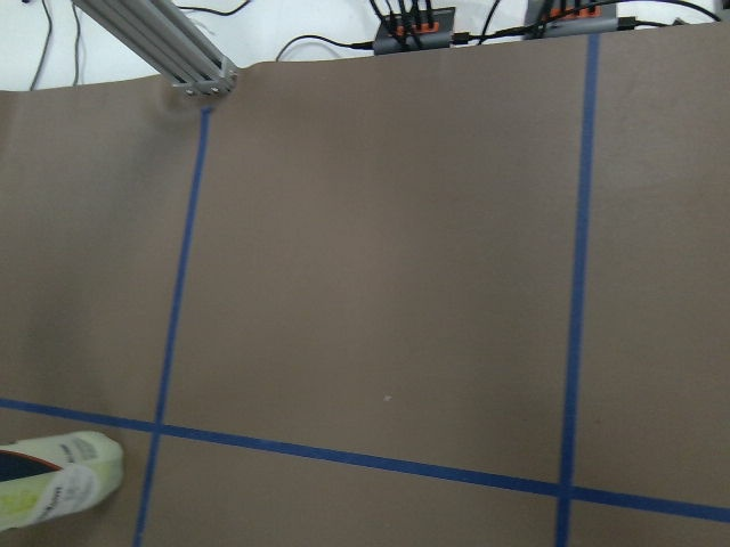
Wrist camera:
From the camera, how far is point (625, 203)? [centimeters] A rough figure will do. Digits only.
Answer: 45
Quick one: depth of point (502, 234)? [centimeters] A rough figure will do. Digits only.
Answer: 47
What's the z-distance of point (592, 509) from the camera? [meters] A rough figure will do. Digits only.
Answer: 0.41
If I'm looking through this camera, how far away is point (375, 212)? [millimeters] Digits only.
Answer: 513
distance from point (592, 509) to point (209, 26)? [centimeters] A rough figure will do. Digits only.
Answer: 75
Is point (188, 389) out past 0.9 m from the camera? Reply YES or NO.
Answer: NO
